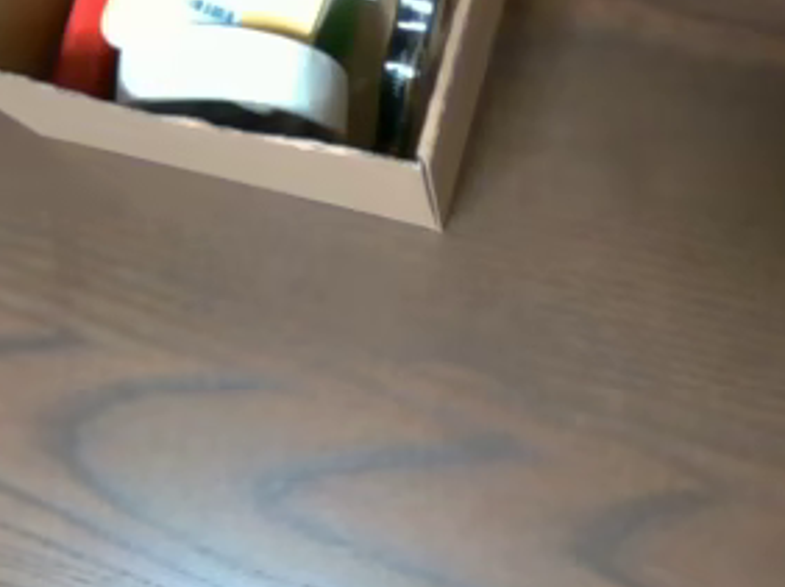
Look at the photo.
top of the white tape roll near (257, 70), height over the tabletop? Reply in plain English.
It reaches 106 mm.

